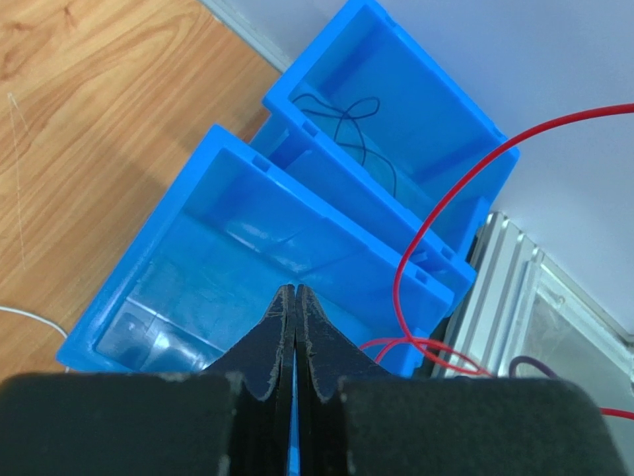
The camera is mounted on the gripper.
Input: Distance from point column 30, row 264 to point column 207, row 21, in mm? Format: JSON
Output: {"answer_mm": 268}
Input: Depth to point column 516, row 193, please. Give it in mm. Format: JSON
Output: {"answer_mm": 509}
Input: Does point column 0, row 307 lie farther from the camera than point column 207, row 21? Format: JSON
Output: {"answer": false}
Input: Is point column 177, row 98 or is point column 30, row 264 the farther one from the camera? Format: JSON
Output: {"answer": "point column 177, row 98"}
